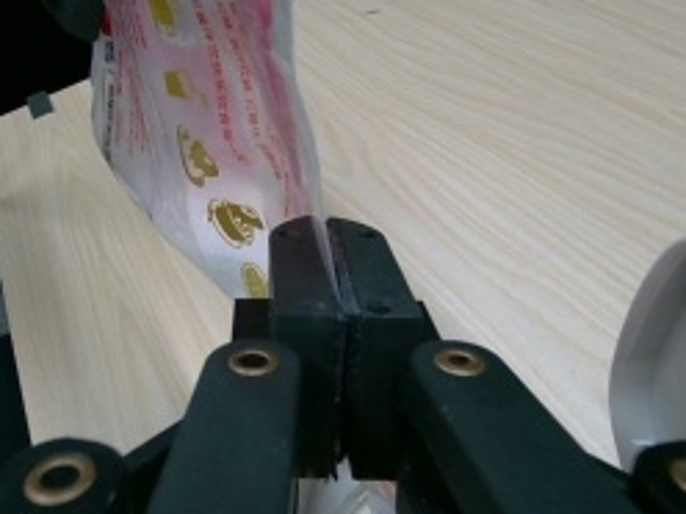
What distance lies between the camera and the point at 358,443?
0.085m

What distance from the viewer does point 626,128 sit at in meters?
0.401

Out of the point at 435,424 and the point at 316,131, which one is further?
the point at 316,131

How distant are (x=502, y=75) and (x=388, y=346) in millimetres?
417

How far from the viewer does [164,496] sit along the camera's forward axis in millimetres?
52

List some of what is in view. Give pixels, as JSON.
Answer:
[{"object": "pouch", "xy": [219, 75]}]

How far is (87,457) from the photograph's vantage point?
0.193 ft

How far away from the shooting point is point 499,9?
20.60 inches

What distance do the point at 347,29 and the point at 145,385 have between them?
1.231ft

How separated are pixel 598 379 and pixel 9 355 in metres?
0.415

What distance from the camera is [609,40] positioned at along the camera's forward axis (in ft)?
1.542

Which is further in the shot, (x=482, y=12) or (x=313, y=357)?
(x=482, y=12)

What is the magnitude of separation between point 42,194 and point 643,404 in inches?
16.63

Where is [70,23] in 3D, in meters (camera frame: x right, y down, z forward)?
(-0.098, -0.084, 0.202)

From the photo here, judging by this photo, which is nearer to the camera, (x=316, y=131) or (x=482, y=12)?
(x=316, y=131)

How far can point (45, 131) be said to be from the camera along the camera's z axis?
495mm

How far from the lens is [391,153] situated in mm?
412

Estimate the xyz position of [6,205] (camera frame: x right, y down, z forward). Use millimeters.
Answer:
(-259, -39, 433)
